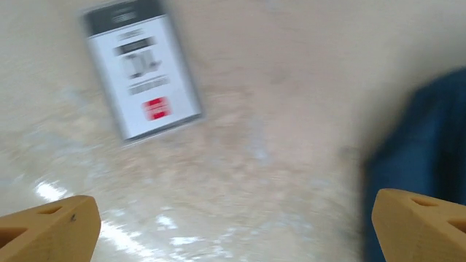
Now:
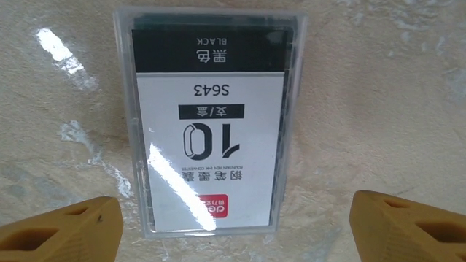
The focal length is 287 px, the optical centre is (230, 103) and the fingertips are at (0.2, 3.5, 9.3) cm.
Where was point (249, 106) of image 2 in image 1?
[157, 36]
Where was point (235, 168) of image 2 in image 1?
[160, 76]
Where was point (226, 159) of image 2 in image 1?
[155, 72]
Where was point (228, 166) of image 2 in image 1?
[155, 76]
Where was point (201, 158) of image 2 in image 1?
[137, 74]
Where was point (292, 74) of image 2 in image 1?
[172, 17]
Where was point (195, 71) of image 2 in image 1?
[120, 26]
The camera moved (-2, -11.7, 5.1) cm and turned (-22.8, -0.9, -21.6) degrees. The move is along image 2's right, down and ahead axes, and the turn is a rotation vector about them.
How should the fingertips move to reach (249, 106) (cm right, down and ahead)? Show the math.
Same point in image 1: (157, 36)
Lens distortion: small
Without the rotation = (157, 36) rotated by (22.8, 0.9, 21.6) degrees = (207, -131)
Parallax in y = -131 - 106 = -237 px
Pixels from centre = -131 - 103 = -234 px
Depth = (focal length * move down - pixels from centre * move ahead) / parallax = (287 * (-11.7) - (-234) * 5.1) / (-237) = (-3357.9 - (-1193.4)) / (-237) = -2164.5 / (-237) = 9.1 cm
Right of the camera = (x - centre x) * depth / focal length = (249 - 230) * 9.1 / 287 = 0.6 cm
Down from the camera = (y - centre y) * depth / focal length = (106 - 103) * 9.1 / 287 = 0.1 cm
Offset = (right, down, depth) - fingertips = (0.6, 0.1, 9.1) - (0.2, 3.5, 9.3) = (0.4, -3.4, -0.2) cm
Would the fingertips close on that exact spot? no
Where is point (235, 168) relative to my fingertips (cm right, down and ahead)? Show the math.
Same point in image 1: (160, 76)
Lens distortion: small
Without the rotation = (160, 76) rotated by (22.8, 0.9, 21.6) degrees = (195, -76)
Parallax in y = -76 - 168 = -244 px
Pixels from centre = -76 - 103 = -179 px
Depth = (focal length * move down - pixels from centre * move ahead) / parallax = (287 * (-11.7) - (-179) * 5.1) / (-244) = (-3357.9 - (-912.9)) / (-244) = -2445 / (-244) = 10.0 cm
Right of the camera = (x - centre x) * depth / focal length = (235 - 230) * 10.0 / 287 = 0.2 cm
Down from the camera = (y - centre y) * depth / focal length = (168 - 103) * 10.0 / 287 = 2.3 cm
Offset = (right, down, depth) - fingertips = (0.2, 2.3, 10.0) - (0.2, 3.5, 9.3) = (0.0, -1.2, 0.7) cm
Would the fingertips close on that exact spot? maybe
